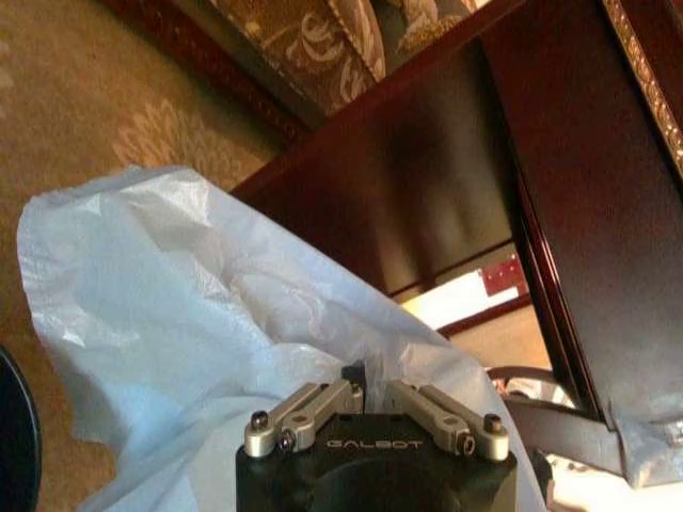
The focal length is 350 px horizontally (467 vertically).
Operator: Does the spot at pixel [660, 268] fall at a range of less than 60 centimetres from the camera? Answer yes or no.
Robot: yes
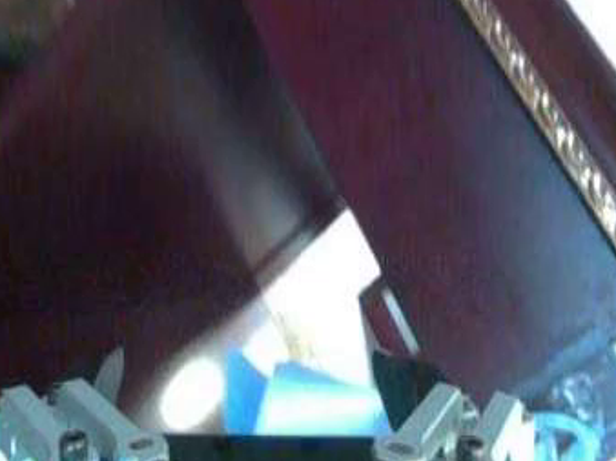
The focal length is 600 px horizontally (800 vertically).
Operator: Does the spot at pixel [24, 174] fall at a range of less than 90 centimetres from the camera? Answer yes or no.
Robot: yes
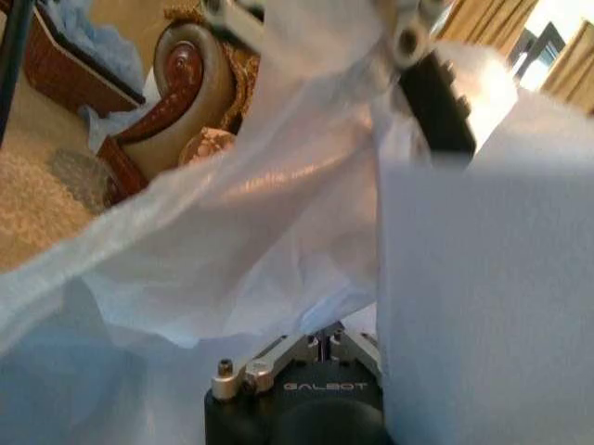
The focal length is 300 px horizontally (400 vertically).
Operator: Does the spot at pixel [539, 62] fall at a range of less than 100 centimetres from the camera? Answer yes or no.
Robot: no
